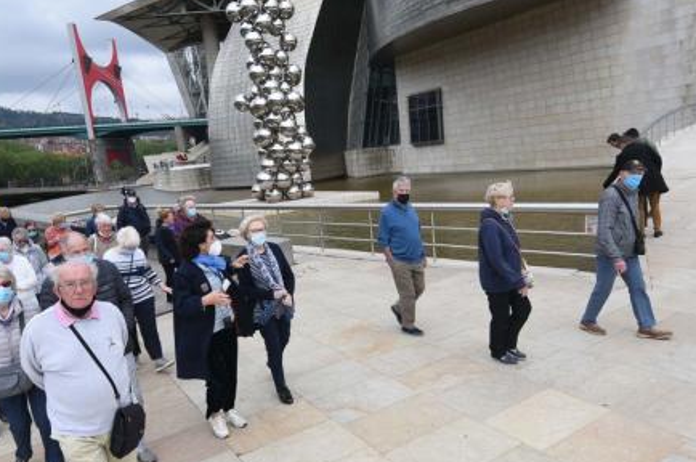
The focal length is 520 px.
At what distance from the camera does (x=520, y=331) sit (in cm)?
541

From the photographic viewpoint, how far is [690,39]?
20.3m

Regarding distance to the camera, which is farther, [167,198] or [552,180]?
[167,198]

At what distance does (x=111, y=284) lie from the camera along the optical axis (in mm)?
4247

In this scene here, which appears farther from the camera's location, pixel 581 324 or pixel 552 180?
pixel 552 180

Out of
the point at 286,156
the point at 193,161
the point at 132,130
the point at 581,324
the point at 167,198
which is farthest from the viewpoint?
the point at 132,130

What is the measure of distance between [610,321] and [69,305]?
5310mm

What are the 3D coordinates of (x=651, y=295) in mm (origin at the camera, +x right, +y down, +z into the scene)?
(3675, 796, 6409)

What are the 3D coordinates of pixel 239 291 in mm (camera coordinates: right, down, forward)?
(-848, 472, 4004)

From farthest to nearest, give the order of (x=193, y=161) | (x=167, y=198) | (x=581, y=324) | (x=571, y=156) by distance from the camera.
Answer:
(x=193, y=161) > (x=167, y=198) > (x=571, y=156) > (x=581, y=324)

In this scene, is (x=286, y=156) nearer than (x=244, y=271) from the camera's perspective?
No

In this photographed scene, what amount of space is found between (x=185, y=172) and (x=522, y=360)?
33.6 metres

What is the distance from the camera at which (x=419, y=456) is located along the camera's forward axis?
3.49 metres

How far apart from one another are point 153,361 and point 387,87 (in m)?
32.1

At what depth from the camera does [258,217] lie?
4.32m

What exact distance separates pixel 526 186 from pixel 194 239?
17.9m

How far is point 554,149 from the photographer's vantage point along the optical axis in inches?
982

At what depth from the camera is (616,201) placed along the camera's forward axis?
5072 mm

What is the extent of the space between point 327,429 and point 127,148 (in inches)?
3053

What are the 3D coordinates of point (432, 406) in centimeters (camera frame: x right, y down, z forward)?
(67, 142, 416)

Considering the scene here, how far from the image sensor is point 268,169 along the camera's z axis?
746 inches

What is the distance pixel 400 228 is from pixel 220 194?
25.7 metres

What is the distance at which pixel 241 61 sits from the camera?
31749mm
